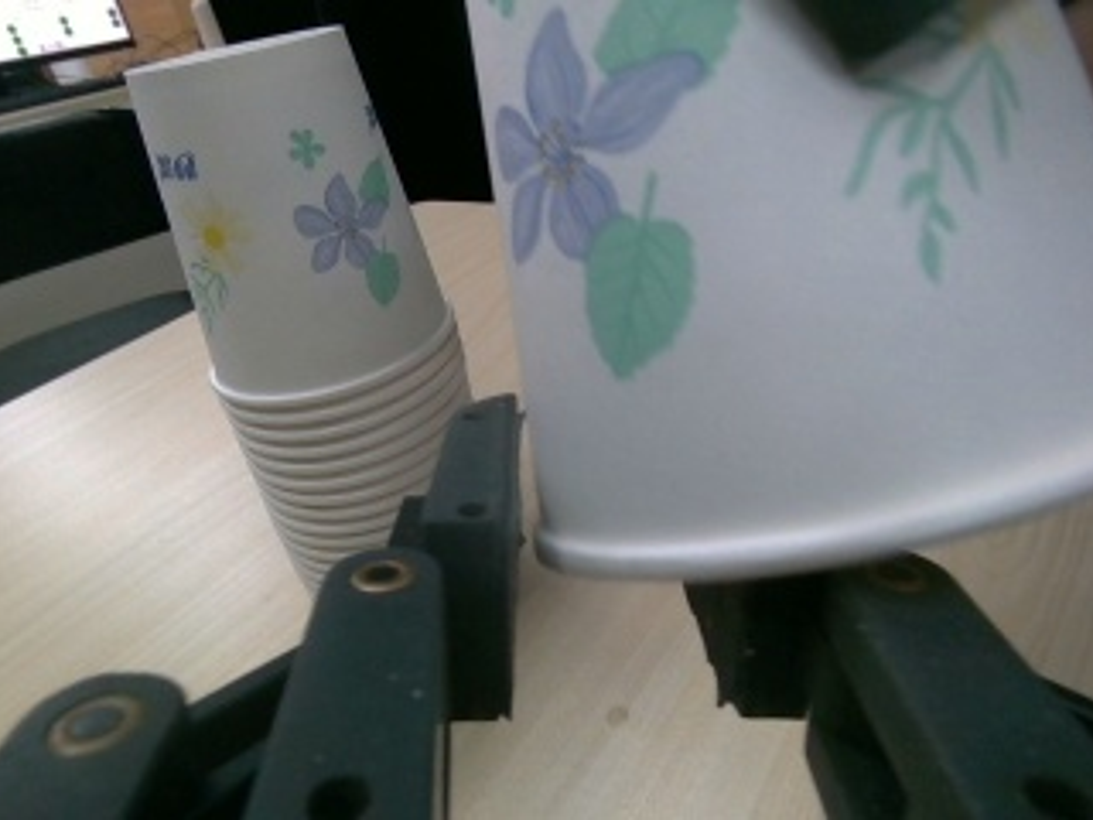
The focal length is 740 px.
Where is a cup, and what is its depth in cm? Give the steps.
Pixel: (855, 339)
Edges: (832, 51), (896, 549)
Size in pixels = sqrt((896 - 832)**2 + (549 - 51)**2) = 502 px
Physical size ~ 4.5 cm
Distance = focal length * physical size / size in pixels = 740 * 4.5 / 502 = 6.6 cm
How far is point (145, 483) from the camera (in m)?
0.361
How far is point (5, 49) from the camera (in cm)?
164.3
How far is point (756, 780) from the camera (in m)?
0.190
